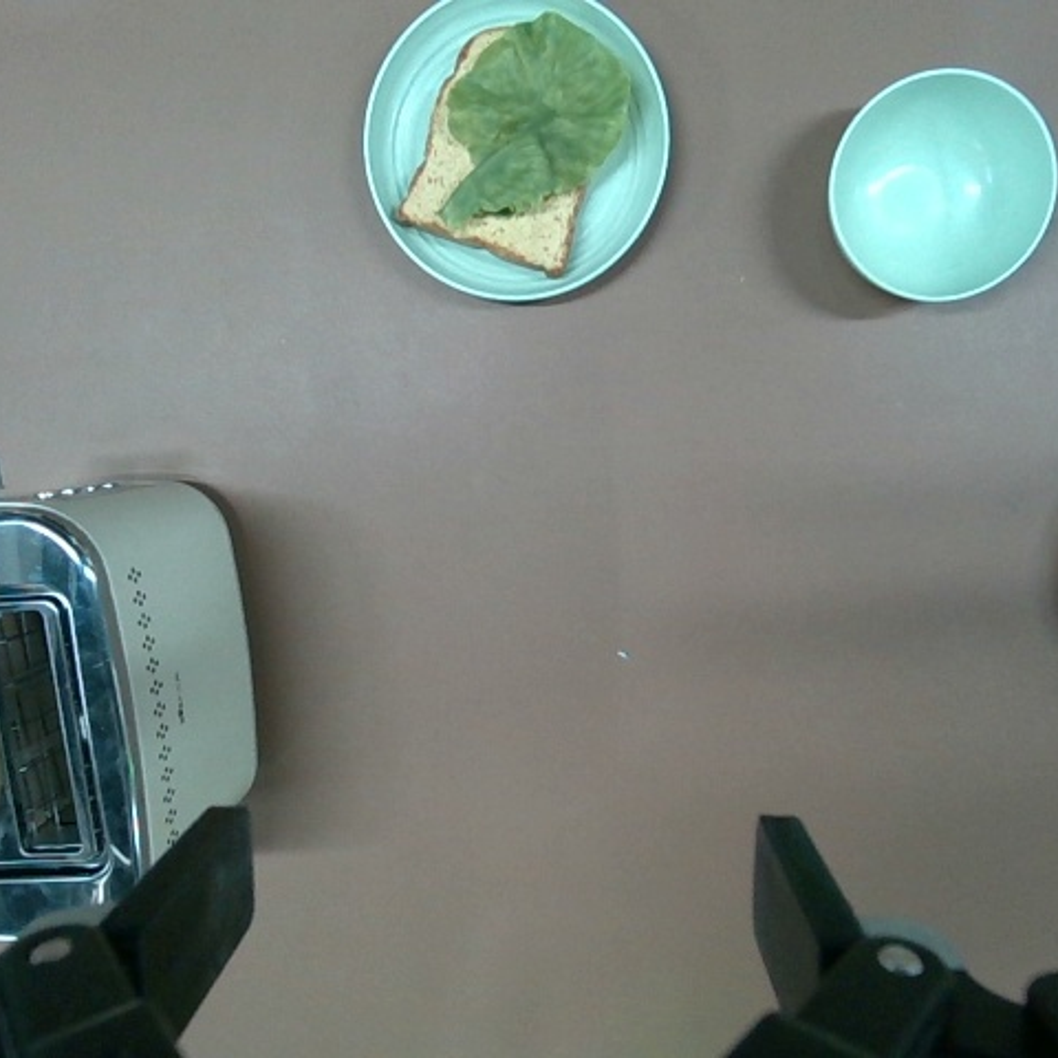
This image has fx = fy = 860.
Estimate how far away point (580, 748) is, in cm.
62.8
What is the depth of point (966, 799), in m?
0.617
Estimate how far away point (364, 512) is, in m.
0.611
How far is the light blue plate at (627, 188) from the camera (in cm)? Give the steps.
Physical size ≈ 19.8 cm
Opposite edges: (364, 150), (668, 150)
Size in pixels = 668 − 364 = 304 px
Distance from the camera = focal length × physical size / size in pixels = 860 × 19.8 / 304 = 56.0 cm
